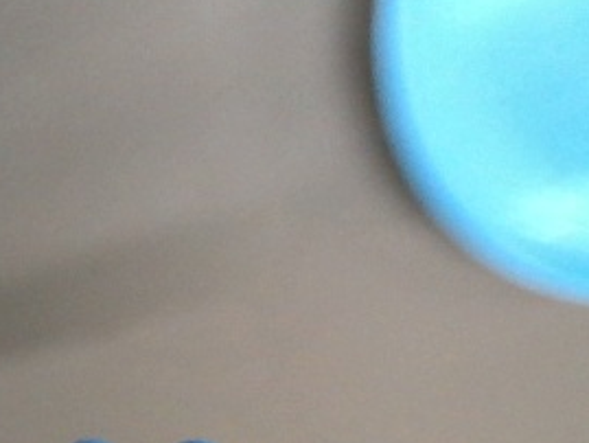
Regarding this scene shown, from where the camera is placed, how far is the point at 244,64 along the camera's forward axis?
25.7cm

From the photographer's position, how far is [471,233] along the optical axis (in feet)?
0.900

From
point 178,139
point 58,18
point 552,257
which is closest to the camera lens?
point 58,18

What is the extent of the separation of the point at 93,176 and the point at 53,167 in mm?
13

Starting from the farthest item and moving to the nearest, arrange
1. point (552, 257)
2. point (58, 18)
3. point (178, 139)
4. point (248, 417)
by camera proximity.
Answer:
1. point (248, 417)
2. point (552, 257)
3. point (178, 139)
4. point (58, 18)

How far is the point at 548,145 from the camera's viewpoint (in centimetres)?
27.8

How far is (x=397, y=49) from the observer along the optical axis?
0.249 metres

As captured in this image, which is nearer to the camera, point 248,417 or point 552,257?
point 552,257

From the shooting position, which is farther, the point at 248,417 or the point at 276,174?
the point at 248,417

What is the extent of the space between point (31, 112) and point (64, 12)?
3.3cm

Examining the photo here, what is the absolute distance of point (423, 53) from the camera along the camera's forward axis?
25.5 centimetres

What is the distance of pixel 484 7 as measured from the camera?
0.838 feet

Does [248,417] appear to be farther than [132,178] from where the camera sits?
Yes

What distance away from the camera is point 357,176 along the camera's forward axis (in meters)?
0.280

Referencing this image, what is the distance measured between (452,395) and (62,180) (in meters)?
0.165

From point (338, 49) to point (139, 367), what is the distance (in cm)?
13.1

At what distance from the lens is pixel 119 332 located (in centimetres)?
29.1

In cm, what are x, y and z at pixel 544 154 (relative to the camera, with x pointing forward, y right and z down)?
(27.9, 7.8, -2.2)

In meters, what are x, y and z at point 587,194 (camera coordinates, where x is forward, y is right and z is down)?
(0.286, 0.094, -0.009)

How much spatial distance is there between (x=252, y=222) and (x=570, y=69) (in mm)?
110

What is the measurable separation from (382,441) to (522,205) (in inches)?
4.29

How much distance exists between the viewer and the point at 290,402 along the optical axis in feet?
1.038

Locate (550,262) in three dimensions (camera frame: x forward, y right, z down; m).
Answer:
(0.286, 0.082, 0.013)
